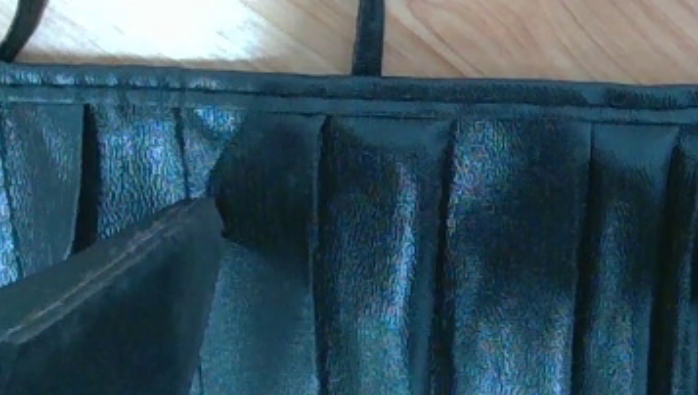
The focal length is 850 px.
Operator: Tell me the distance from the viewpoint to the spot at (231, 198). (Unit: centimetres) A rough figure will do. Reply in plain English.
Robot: That's 15 centimetres.
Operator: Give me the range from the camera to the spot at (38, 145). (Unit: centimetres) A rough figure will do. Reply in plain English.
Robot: Depth: 15 centimetres.
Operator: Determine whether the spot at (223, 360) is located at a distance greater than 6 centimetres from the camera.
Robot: Yes.
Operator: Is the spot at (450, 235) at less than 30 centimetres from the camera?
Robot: Yes.
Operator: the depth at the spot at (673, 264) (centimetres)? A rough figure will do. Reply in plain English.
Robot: The depth is 14 centimetres.
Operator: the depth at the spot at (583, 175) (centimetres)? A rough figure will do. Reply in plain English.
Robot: Approximately 14 centimetres.
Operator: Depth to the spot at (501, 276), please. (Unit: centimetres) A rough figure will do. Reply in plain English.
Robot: Roughly 14 centimetres.
